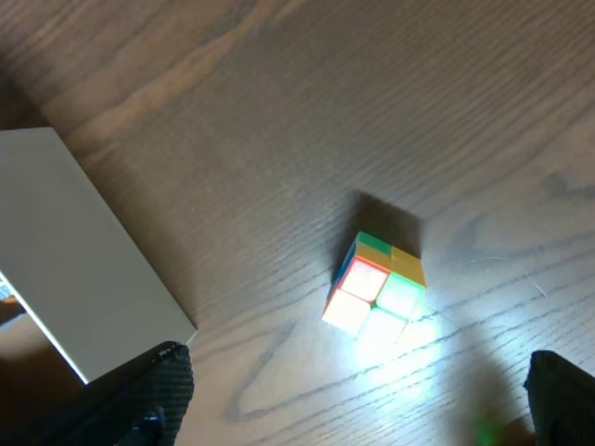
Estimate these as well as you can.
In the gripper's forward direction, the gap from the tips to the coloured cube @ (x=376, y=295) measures 15 centimeters.
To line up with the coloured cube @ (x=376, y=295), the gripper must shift right.
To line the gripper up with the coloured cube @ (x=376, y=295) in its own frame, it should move 1 centimeter to the right and 8 centimeters down.
